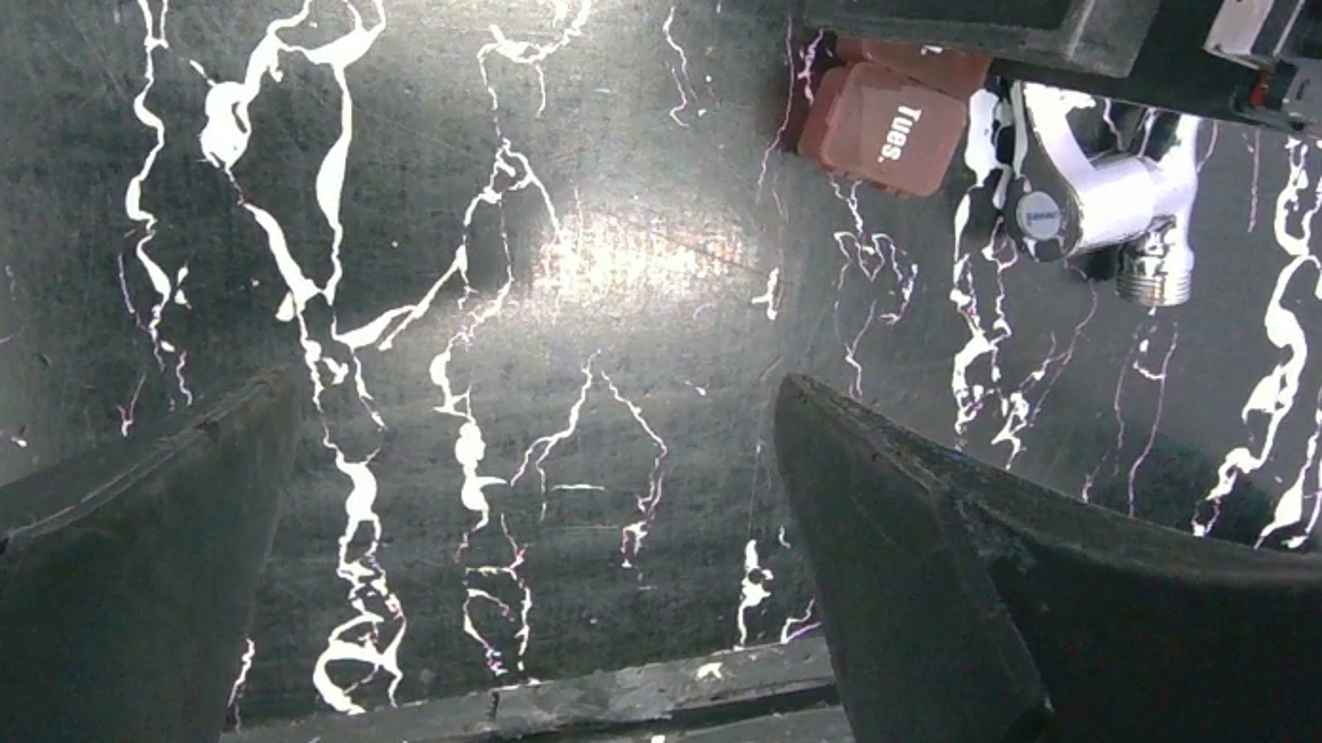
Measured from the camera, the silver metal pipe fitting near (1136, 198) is 0.24 m away.
